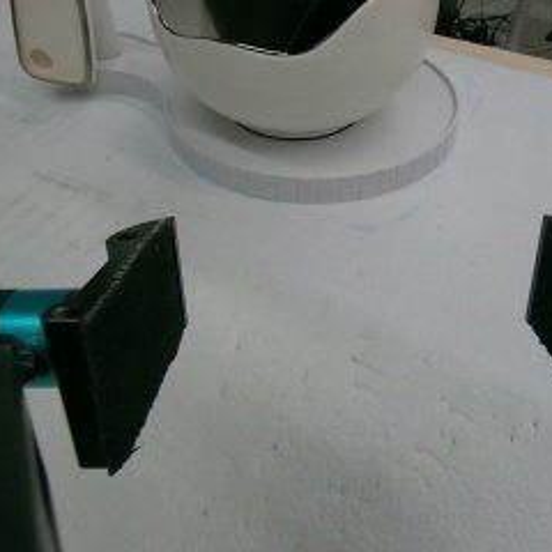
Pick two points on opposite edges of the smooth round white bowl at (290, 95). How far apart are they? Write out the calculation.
Actual span ≈ 10.7 cm
Opposite edges: (173, 69), (415, 69)
Apparent span = 415 - 173 = 242 px
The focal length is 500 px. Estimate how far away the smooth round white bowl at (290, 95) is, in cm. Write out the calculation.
Distance = focal length · actual span / apparent span = 500 · 10.7 / 242 = 22.1 cm
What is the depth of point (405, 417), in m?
0.167
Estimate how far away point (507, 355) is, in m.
0.185
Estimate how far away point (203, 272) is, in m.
0.210
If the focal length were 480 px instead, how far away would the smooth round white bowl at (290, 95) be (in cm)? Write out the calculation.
Distance = focal length · actual span / apparent span = 480 · 10.7 / 242 = 21.2 cm
